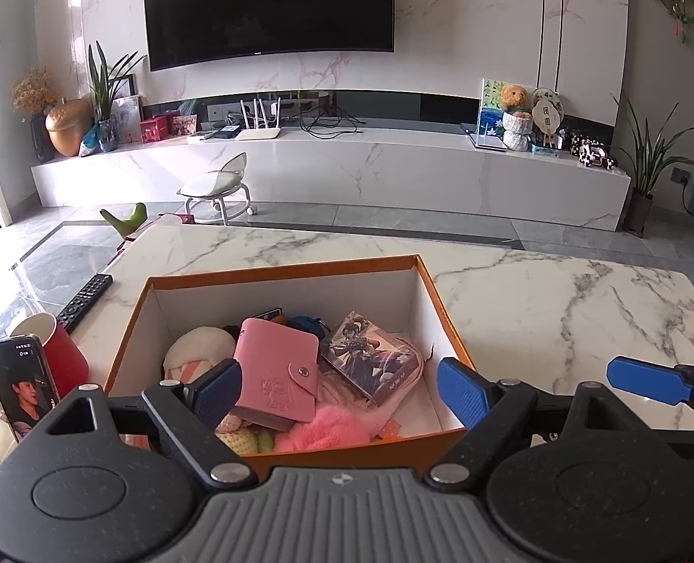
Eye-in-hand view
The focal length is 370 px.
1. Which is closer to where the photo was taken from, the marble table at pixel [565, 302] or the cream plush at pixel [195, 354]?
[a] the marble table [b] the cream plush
[b] the cream plush
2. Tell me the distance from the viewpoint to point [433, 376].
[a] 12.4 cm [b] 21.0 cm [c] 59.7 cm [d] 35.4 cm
[d] 35.4 cm
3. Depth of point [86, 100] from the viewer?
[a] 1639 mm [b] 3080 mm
[a] 1639 mm
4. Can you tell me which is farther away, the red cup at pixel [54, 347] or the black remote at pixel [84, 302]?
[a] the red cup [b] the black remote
[b] the black remote
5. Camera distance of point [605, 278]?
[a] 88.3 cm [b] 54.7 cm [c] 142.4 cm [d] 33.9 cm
[b] 54.7 cm
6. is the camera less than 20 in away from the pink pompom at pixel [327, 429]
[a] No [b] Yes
[b] Yes
